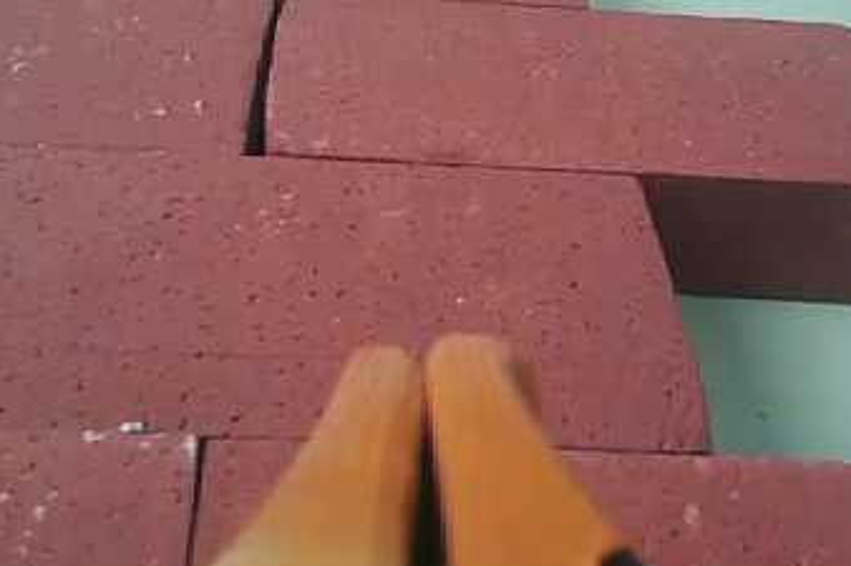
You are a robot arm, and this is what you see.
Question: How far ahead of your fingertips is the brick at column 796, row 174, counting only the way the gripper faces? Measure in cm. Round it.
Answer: 27 cm

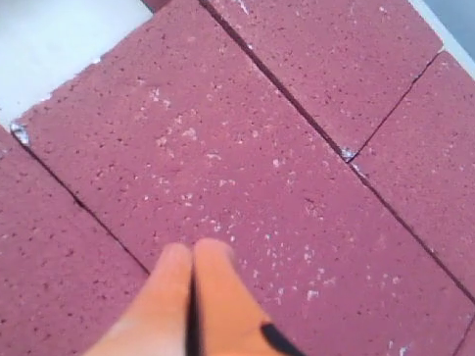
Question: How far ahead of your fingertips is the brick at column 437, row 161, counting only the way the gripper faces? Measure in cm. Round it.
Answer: 16 cm

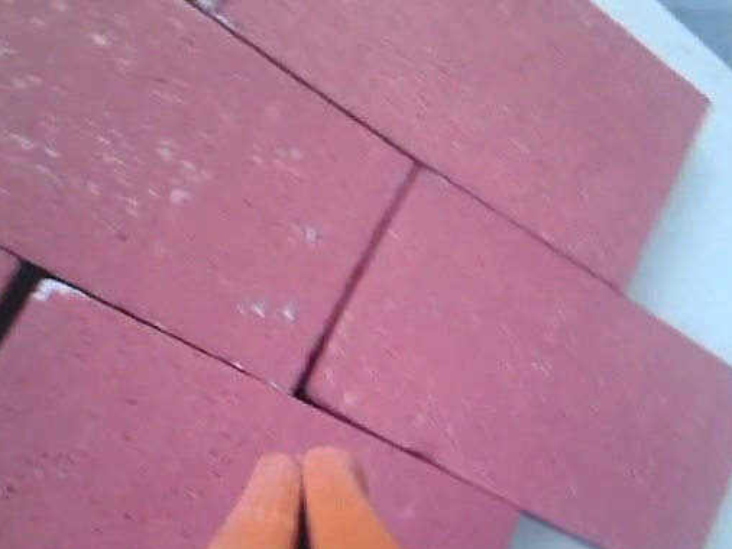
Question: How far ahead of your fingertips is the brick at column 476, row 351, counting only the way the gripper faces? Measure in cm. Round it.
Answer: 18 cm

